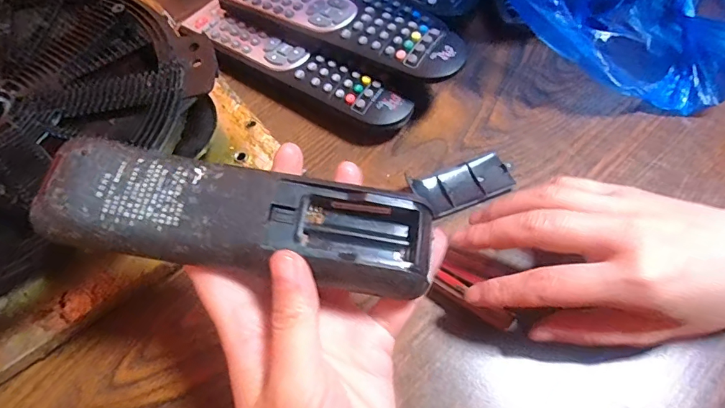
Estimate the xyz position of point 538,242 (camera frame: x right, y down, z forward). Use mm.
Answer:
(83, 18, 216)

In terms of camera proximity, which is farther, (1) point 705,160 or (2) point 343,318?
(1) point 705,160

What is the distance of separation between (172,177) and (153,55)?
0.454 ft

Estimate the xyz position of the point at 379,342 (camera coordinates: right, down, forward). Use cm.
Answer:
(0.7, 5.9, 19.5)

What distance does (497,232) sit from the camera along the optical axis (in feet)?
0.74

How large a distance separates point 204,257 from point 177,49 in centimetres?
16.7

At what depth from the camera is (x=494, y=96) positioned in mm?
338

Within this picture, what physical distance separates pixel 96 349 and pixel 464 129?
26.8 cm

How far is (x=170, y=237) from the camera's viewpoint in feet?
0.57

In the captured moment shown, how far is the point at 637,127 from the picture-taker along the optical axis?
0.32 meters

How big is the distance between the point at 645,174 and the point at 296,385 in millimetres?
270

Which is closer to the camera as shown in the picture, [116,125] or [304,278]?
[304,278]

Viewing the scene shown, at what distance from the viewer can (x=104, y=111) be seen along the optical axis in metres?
0.26

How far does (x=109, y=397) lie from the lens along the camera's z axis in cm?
24.3

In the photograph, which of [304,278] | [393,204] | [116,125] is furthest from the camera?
[116,125]

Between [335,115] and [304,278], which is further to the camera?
[335,115]

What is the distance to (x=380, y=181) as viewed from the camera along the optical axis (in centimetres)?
30.6

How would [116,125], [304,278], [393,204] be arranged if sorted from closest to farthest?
[304,278] → [393,204] → [116,125]

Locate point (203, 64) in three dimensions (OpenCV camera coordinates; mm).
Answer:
(-96, -84, 275)

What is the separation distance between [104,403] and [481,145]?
0.28 metres

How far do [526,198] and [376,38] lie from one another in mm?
154

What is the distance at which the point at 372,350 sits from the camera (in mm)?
193

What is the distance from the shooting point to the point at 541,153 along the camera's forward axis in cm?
31.3
